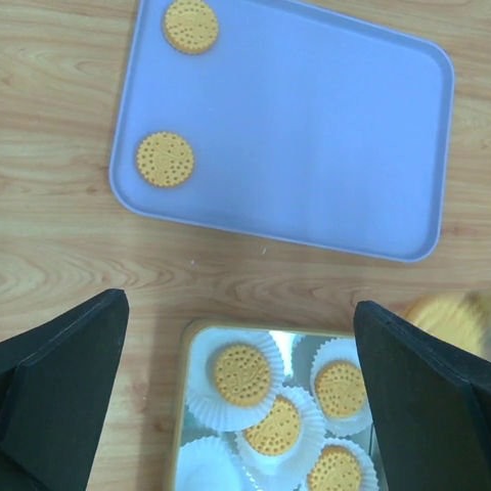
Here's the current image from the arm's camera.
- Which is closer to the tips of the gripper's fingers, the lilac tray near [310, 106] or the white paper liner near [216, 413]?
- the white paper liner
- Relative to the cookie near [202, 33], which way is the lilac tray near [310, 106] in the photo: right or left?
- right
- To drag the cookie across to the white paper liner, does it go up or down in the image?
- down
